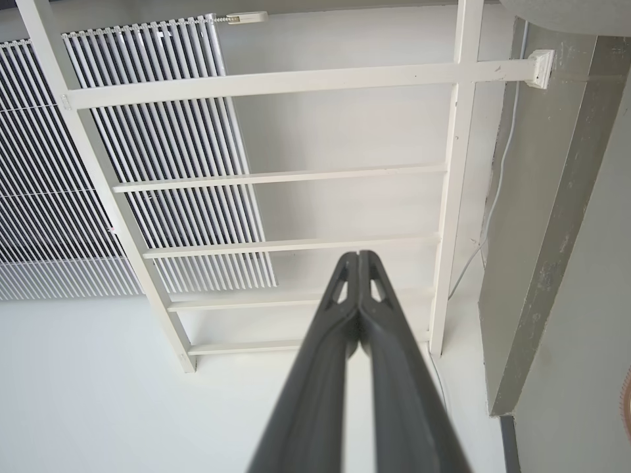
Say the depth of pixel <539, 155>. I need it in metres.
It's 0.642 m away.

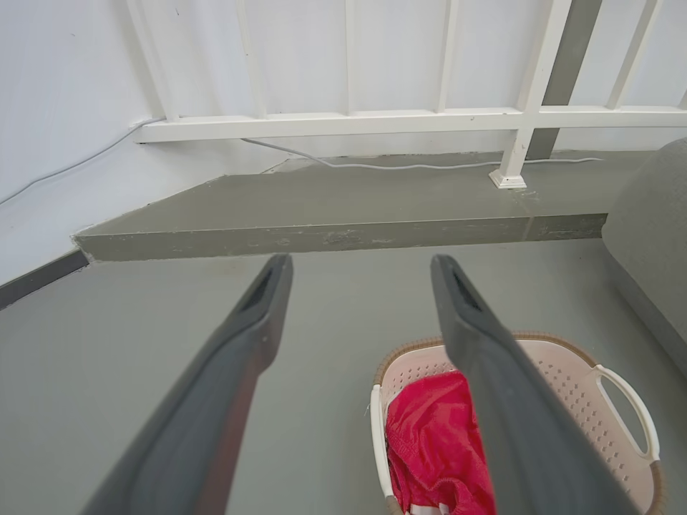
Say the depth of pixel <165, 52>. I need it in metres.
It's 0.684 m away.

